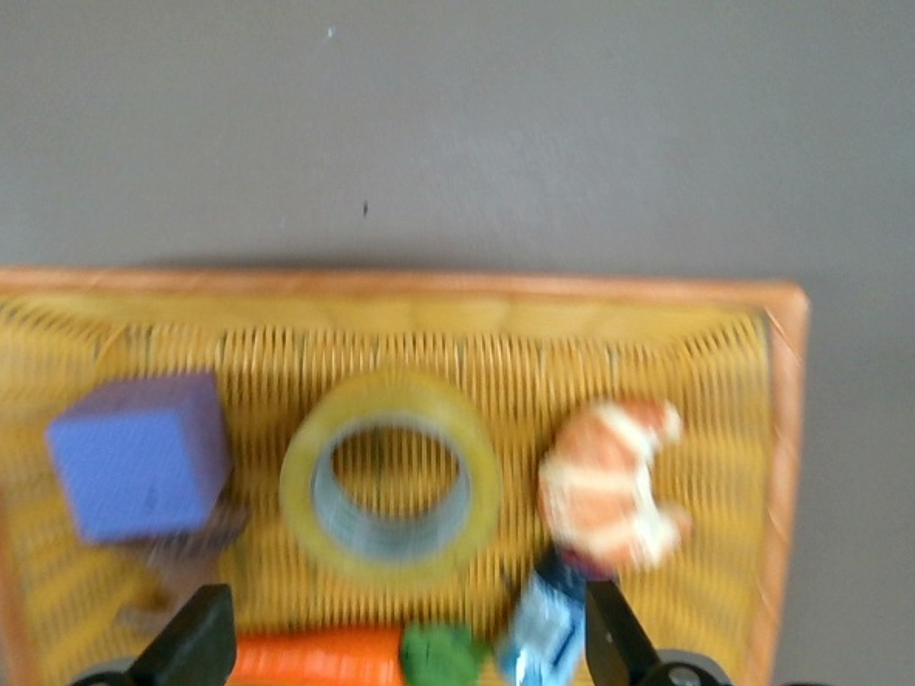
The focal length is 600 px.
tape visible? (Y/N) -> Y
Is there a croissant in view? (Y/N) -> Y
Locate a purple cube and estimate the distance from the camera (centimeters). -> <141, 455>, 26 cm
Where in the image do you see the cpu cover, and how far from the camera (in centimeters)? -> I don't see any cpu cover in this image.
